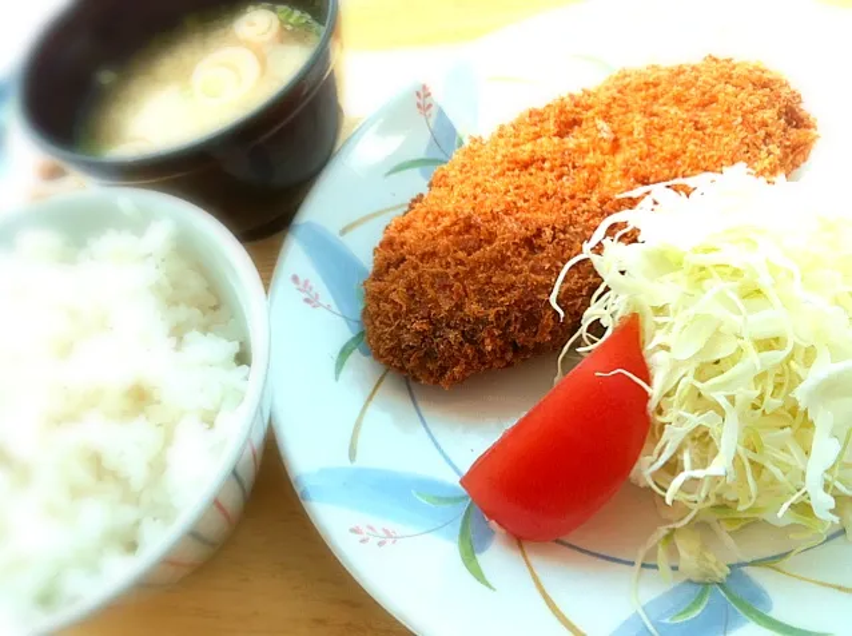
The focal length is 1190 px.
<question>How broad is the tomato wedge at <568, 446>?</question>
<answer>0.030 m</answer>
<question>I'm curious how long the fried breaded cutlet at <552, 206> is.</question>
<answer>0.141 m</answer>
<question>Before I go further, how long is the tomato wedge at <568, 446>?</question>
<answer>0.063 m</answer>
